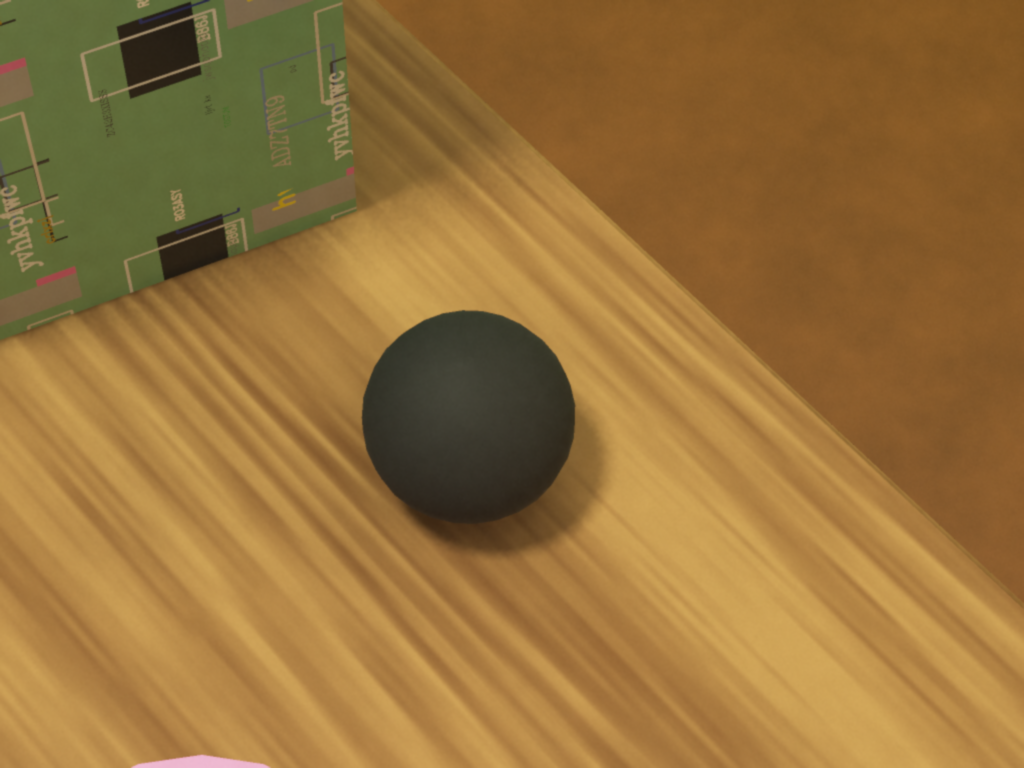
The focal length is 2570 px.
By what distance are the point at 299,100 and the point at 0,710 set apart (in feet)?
0.458

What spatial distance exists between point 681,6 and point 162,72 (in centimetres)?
126.4

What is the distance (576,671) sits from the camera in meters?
0.524

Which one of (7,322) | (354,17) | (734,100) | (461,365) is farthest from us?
(734,100)

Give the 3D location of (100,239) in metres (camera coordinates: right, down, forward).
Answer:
(-0.088, -0.031, 0.548)

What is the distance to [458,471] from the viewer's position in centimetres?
51.0

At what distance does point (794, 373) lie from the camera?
5.241 feet

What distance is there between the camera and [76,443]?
55.0 cm

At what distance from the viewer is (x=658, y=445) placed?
1.810ft

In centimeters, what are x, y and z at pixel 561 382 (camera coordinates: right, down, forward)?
(1.0, 0.0, 52.1)

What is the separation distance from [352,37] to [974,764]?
0.225 meters

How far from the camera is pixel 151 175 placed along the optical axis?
1.764 feet

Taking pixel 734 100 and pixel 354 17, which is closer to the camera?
pixel 354 17

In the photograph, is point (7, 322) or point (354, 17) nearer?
point (7, 322)

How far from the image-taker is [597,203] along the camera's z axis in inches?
65.43

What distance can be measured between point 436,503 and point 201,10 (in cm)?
10.8

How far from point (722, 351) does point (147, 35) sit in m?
0.146

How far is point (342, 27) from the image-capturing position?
0.525m

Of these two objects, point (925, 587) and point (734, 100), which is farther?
point (734, 100)

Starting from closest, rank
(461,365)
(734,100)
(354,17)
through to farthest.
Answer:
1. (461,365)
2. (354,17)
3. (734,100)

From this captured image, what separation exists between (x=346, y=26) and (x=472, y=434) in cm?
14.3

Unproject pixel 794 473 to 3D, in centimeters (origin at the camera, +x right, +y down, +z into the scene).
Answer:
(6.0, 1.9, 54.9)

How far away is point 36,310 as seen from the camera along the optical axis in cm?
55.9
